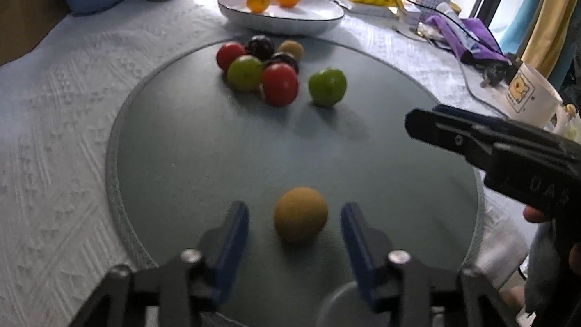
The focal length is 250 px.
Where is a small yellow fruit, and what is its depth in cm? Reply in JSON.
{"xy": [300, 211], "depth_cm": 11.1}
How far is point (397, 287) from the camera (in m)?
0.06
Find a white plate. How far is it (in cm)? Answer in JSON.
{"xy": [305, 20], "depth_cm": 25.5}
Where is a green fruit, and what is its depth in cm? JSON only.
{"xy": [327, 85], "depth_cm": 18.7}
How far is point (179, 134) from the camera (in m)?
0.16
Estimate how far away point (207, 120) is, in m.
0.17
